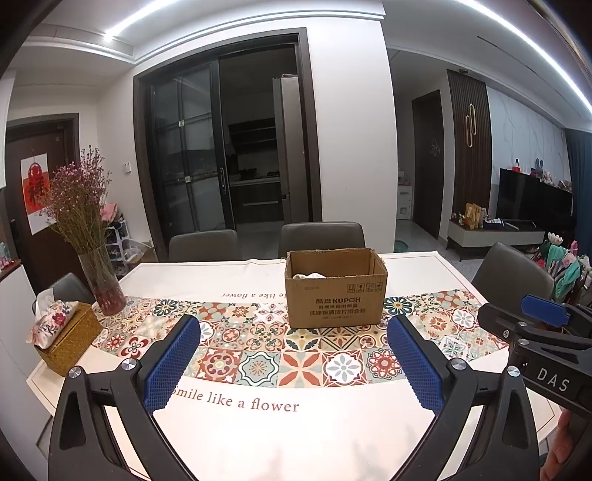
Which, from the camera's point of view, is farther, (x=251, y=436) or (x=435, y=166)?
(x=435, y=166)

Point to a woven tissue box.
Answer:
(69, 335)

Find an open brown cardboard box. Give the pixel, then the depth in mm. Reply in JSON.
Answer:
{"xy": [335, 296], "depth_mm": 498}

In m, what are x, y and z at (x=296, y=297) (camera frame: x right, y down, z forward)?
(0.006, 0.104, 0.506)

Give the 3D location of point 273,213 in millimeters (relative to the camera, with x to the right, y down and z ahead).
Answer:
(-325, -630, 3699)

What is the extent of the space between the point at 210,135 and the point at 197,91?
441mm

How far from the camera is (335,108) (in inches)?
53.13

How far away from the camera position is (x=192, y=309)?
648 mm

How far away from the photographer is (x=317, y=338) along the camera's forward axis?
1.693 ft

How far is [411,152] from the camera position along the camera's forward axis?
10.610ft

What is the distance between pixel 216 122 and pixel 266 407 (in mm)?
1835

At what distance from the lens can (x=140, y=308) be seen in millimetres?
648

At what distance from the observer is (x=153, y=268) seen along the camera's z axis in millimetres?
936

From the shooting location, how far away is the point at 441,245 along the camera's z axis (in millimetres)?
2595

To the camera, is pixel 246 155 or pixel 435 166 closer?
pixel 435 166

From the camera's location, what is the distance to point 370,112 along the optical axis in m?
1.34

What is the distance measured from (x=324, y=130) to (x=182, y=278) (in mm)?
1307

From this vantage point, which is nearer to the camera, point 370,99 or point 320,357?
point 320,357

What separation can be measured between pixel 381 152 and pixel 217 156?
1255mm
